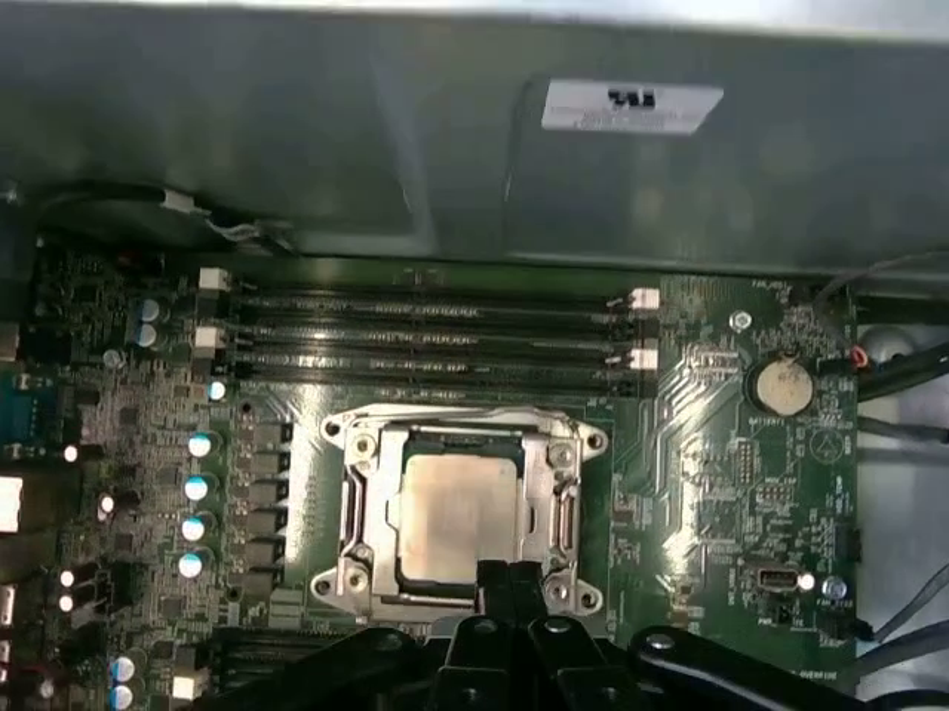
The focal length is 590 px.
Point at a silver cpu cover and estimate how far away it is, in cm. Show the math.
Position in the image: (450, 488)
Opposite edges: (341, 511), (579, 517)
Span in pixels = sqrt((579 - 341)^2 + (517 - 511)^2) = 238 px
Actual span ≈ 8.2 cm
Distance = focal length * actual span / span in pixels = 590 * 8.2 / 238 = 20.3 cm
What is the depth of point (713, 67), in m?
0.093
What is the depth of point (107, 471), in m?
0.209
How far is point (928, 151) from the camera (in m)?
0.117
